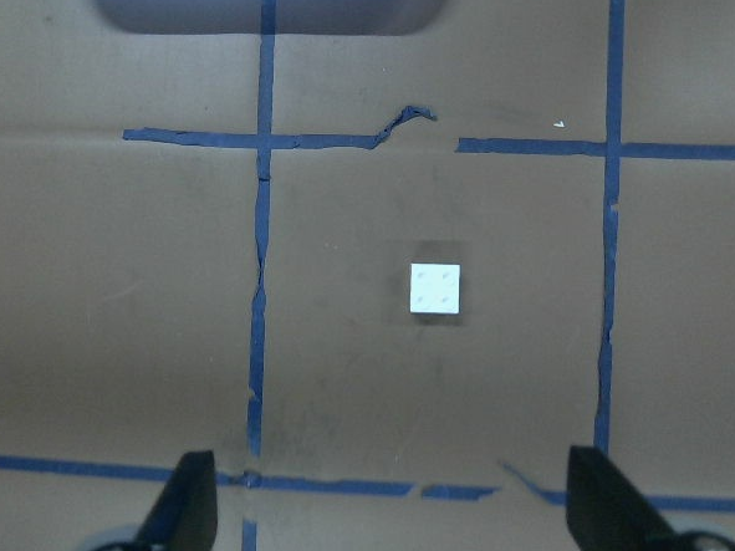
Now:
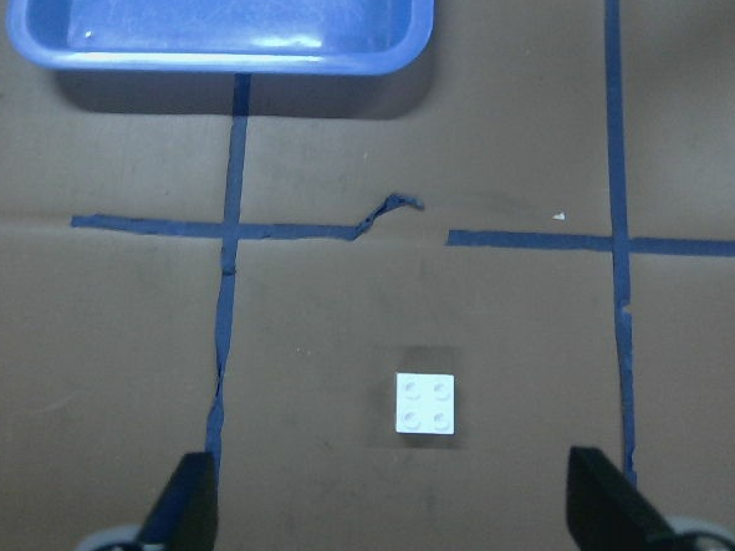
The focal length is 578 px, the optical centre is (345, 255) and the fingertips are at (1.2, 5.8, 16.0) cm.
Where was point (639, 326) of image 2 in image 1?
[625, 222]
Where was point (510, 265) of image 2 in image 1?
[513, 169]
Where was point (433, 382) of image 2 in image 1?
[441, 271]
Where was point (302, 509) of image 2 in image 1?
[333, 373]
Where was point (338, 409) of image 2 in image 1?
[362, 294]
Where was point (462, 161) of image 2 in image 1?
[472, 74]
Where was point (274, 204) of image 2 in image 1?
[302, 116]
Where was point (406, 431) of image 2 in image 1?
[418, 311]
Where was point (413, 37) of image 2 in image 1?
out of view
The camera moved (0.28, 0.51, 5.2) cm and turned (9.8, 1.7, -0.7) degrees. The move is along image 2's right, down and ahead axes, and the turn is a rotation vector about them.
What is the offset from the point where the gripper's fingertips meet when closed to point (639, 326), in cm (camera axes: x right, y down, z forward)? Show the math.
Same point in image 1: (625, 222)
Lens distortion: small
Without the rotation = (625, 222) rotated by (-9.8, -1.7, 0.7) degrees = (605, 324)
Parallax in x = 605 − 639 = -34 px
Pixels from centre = 605 − 345 = 260 px
Depth = (focal length × move right − pixels from centre × move ahead) ÷ parallax = (578 × 0.28 − 260 × 5.2) ÷ (-34) = (161.84 − 1352) ÷ (-34) = -1190.16 ÷ (-34) = 35.0 cm
Right of the camera = (x − centre x) × depth ÷ focal length = (639 − 345) × 35.0 ÷ 578 = 17.8 cm
Down from the camera = (y − centre y) × depth ÷ focal length = (326 − 255) × 35.0 ÷ 578 = 4.3 cm
From the fingertips = (right, down, depth) − fingertips = (17.8, 4.3, 35.0) − (1.2, 5.8, 16.0) = (16.6, -1.5, 19.0) cm
Between the fingers? no
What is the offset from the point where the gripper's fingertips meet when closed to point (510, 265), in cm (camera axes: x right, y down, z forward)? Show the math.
Same point in image 1: (513, 169)
Lens distortion: small
Without the rotation = (513, 169) rotated by (-9.8, -1.7, 0.7) degrees = (493, 271)
Parallax in x = 493 − 510 = -17 px
Pixels from centre = 493 − 345 = 148 px
Depth = (focal length × move right − pixels from centre × move ahead) ÷ parallax = (578 × 0.28 − 148 × 5.2) ÷ (-17) = (161.84 − 769.6) ÷ (-17) = -607.76 ÷ (-17) = 35.8 cm
Right of the camera = (x − centre x) × depth ÷ focal length = (510 − 345) × 35.8 ÷ 578 = 10.2 cm
Down from the camera = (y − centre y) × depth ÷ focal length = (265 − 255) × 35.8 ÷ 578 = 0.6 cm
From the fingertips = (right, down, depth) − fingertips = (10.2, 0.6, 35.8) − (1.2, 5.8, 16.0) = (9.0, -5.2, 19.8) cm
Between the fingers? no
